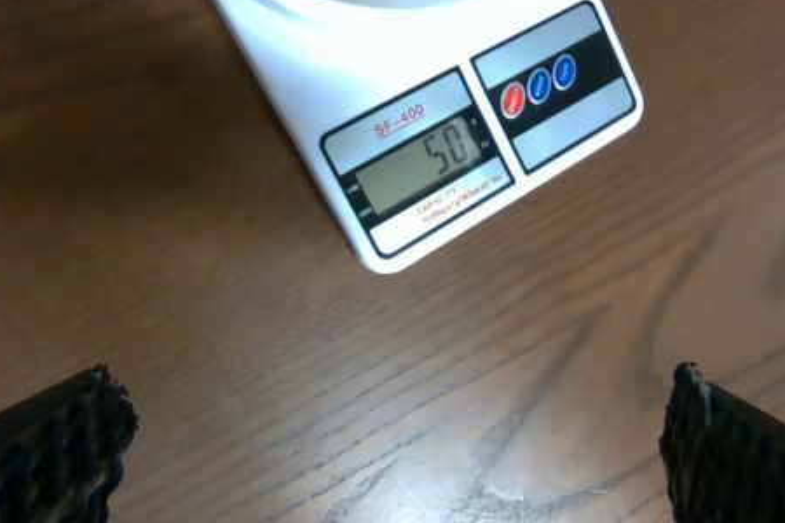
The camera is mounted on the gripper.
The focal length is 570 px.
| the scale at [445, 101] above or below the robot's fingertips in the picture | Above. |
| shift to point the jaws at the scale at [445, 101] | Right by 1.8 cm; up by 1.0 cm. |
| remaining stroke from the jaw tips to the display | 14.7 cm. |
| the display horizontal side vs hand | Right. |
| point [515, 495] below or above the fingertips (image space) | Below. |
